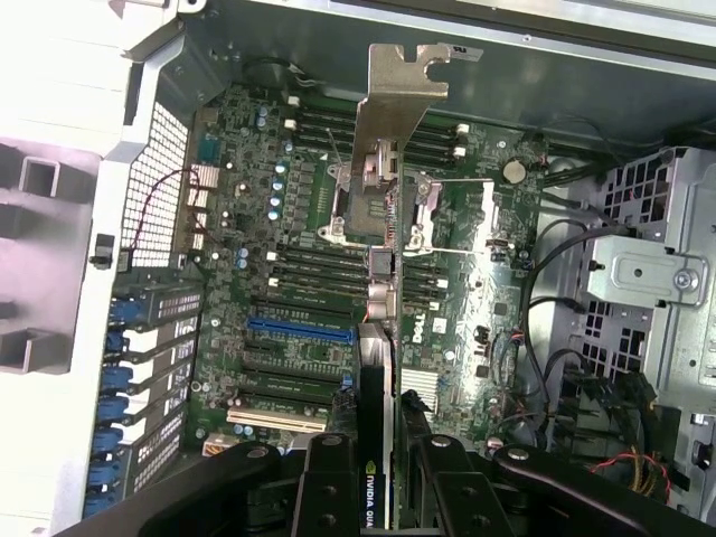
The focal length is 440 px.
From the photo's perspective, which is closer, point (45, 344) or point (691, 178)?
point (691, 178)

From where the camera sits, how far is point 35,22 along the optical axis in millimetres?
403

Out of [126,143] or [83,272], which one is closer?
[126,143]

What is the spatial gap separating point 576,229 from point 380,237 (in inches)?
7.20

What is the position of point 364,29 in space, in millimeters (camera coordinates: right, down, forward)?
(4, -144, 257)

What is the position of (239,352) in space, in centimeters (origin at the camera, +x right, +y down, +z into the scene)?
(-10.4, 7.0, 39.1)

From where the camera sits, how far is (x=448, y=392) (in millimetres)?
395

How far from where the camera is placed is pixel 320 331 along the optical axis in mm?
390

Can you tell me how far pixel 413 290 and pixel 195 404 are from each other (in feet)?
0.718

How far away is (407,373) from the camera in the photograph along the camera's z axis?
1.282 feet

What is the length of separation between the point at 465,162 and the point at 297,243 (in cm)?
16.6

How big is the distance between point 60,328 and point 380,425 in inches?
15.13

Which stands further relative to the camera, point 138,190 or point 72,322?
point 72,322

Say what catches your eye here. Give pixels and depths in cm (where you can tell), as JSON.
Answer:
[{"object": "gpu", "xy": [380, 280]}, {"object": "motherboard", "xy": [280, 280], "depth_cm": 38.1}, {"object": "silver bracket", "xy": [397, 111]}]

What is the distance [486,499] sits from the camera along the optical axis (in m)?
0.079

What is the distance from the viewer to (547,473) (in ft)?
0.308

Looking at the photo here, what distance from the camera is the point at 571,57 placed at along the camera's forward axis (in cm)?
25.2

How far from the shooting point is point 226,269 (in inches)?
15.32
